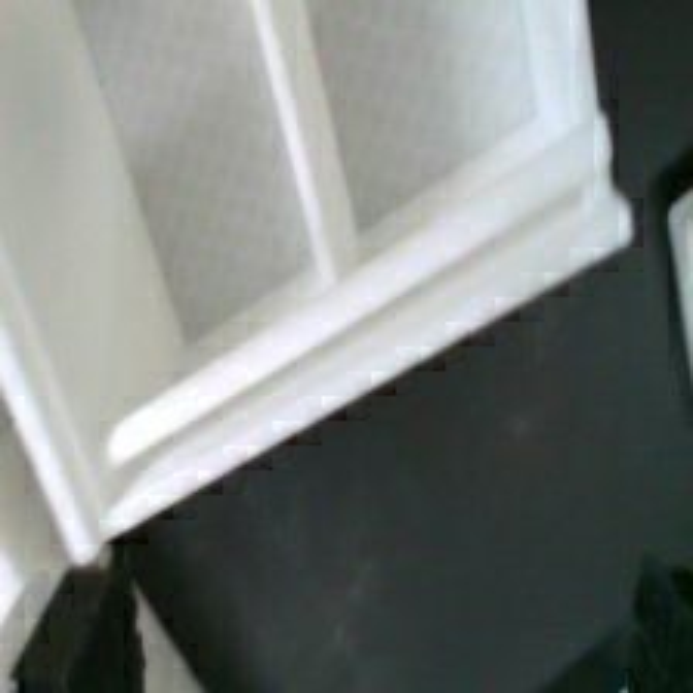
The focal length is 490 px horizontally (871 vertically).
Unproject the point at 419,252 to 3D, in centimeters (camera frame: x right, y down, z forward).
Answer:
(1.5, -1.1, 10.9)

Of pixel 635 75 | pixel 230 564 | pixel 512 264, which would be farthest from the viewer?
pixel 230 564

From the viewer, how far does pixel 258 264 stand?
6.48 inches

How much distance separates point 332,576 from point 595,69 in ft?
0.451

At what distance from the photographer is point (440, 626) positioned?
201 millimetres

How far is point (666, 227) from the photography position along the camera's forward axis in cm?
15.7

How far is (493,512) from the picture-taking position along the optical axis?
7.32 inches

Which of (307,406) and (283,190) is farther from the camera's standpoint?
(283,190)

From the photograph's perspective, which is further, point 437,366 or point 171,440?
point 437,366

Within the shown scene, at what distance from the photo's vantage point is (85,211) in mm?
137

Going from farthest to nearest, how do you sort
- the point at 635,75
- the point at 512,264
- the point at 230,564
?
the point at 230,564, the point at 635,75, the point at 512,264

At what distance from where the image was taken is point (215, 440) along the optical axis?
0.393 feet

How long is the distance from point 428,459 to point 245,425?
8.6cm

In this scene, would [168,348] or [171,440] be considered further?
[168,348]

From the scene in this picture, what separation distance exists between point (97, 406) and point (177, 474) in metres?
0.026

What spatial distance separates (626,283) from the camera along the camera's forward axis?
0.162 meters

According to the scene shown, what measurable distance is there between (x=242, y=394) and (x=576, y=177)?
0.263ft

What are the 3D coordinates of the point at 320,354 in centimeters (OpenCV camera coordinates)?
(-0.7, 0.2, 11.7)

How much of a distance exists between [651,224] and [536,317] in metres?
0.038

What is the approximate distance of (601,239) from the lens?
0.099 meters

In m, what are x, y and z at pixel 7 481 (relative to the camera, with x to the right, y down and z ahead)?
(-0.121, 0.028, 0.172)

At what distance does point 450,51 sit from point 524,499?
0.098 m

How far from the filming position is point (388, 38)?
146 mm
